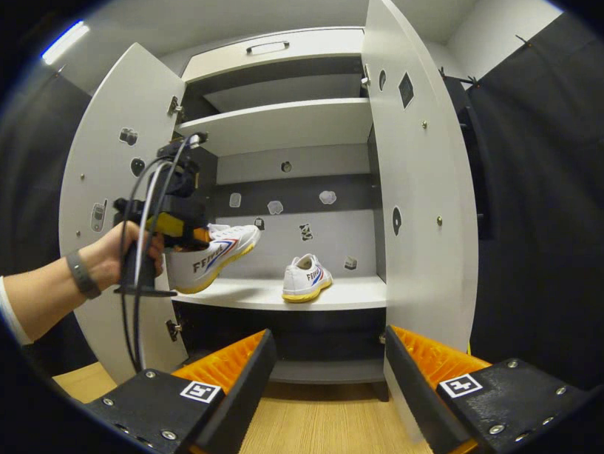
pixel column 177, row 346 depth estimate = 46cm
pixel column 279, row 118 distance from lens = 48cm
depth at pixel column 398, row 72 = 21cm
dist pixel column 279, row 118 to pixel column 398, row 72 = 32cm
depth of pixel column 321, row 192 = 70cm
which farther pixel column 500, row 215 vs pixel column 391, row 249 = pixel column 500, row 215
